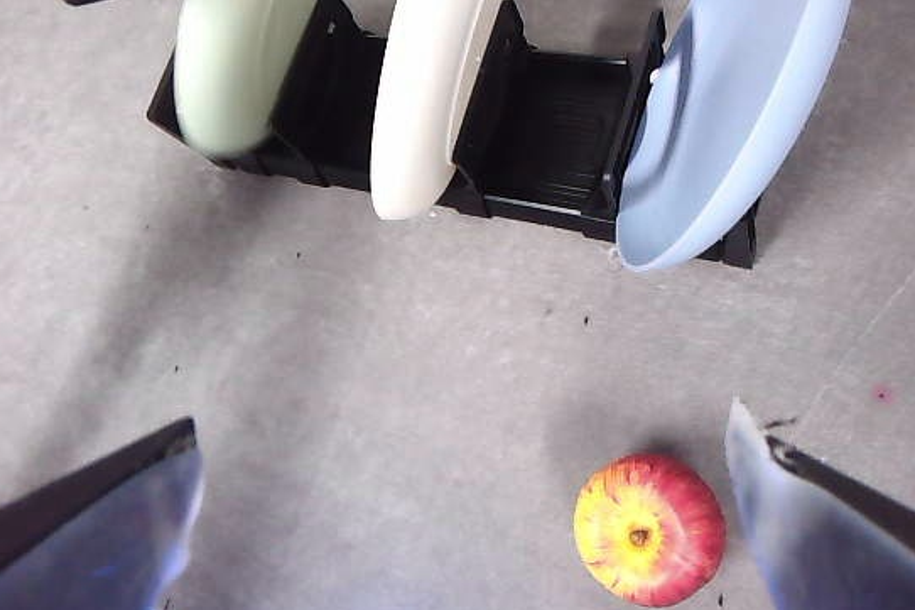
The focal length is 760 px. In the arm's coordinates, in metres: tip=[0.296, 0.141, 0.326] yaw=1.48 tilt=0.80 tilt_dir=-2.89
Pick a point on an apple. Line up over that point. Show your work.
Apple: pixel (649, 516)
Spot straight below the gripper: (658, 545)
Gap right in the image ~ 0.003 m
Gap up in the image ~ 0.009 m
Image right, in the arm's axes = (cos(yaw), sin(yaw)) = (cos(1.48), sin(1.48)) = (0.091, 0.996)
Image up, in the arm's axes = (-sin(yaw), cos(yaw)) = (-0.996, 0.091)
Move = gap right * image right + gap up * image up = 0.003 * (0.091, 0.996) + 0.009 * (-0.996, 0.091) = (-0.009, 0.004) m
Goal = tip + move = (0.296, 0.141) + (-0.009, 0.004) = (0.287, 0.145) m
Length of the move = sqrt((-0.009)**2 + 0.004**2) = 0.010 m
Already lined up (within 0.02 m)? 0.010 < 0.02, so yes
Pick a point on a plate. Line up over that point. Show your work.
Plate: pixel (679, 168)
Spot straight below the gripper: (658, 545)
Gap right in the image ~ 0.032 m
Gap up in the image ~ 0.198 m
Image right, in the arm's axes = (cos(yaw), sin(yaw)) = (cos(1.48), sin(1.48)) = (0.091, 0.996)
Image up, in the arm's axes = (-sin(yaw), cos(yaw)) = (-0.996, 0.091)
Move = gap right * image right + gap up * image up = 0.032 * (0.091, 0.996) + 0.198 * (-0.996, 0.091) = (-0.194, 0.050) m
Goal = tip + move = (0.296, 0.141) + (-0.194, 0.050) = (0.102, 0.191) m
Length of the move = sqrt((-0.194)**2 + 0.050**2) = 0.200 m
Already lined up (within 0.02 m)? 0.200 >= 0.02, so no
